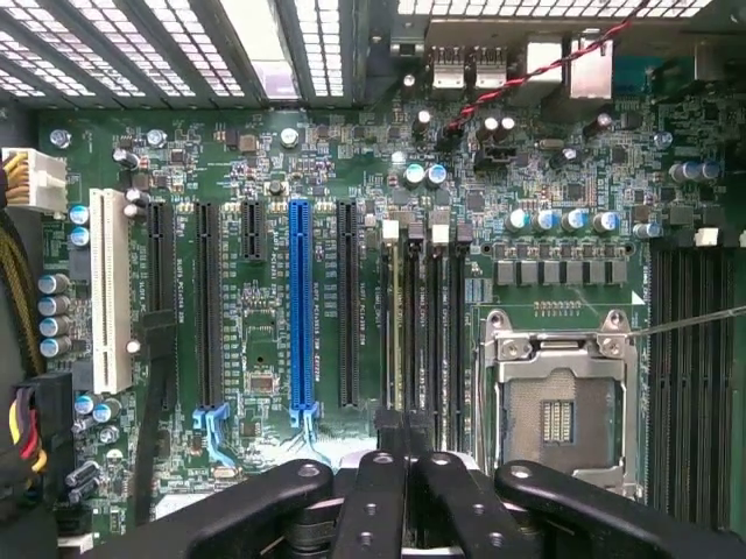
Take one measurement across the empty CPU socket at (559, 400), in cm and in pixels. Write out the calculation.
True size ≈ 6.5 cm
Edges: (497, 400), (634, 401)
Size in pixels = sqrt((634 - 497)^2 + (401 - 400)^2) = 137 px
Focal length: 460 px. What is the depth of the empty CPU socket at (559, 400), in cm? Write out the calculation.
Depth = focal length * true size / size in pixels = 460 * 6.5 / 137 = 21.8 cm
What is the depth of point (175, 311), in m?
0.205
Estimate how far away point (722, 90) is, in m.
0.212
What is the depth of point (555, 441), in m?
0.212
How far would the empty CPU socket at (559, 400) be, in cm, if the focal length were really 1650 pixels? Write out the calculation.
Depth = focal length * true size / size in pixels = 1650 * 6.5 / 137 = 78.3 cm
